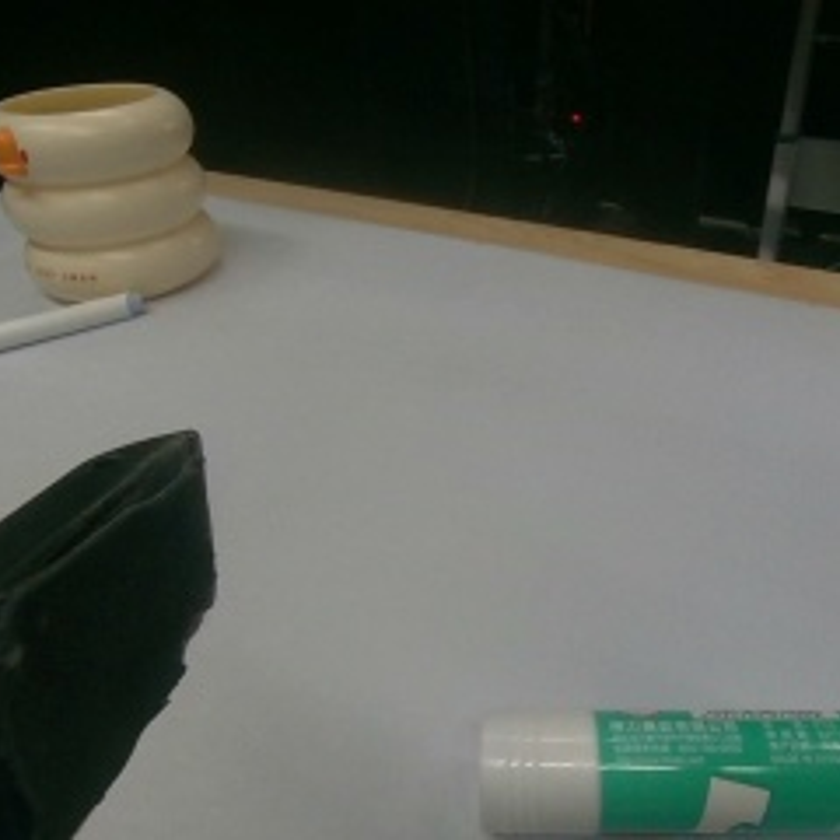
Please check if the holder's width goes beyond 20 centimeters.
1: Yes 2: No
2: No
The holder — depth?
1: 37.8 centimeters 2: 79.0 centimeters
1: 37.8 centimeters
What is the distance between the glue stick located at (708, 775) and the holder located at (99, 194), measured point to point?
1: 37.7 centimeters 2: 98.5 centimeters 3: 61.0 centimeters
1: 37.7 centimeters
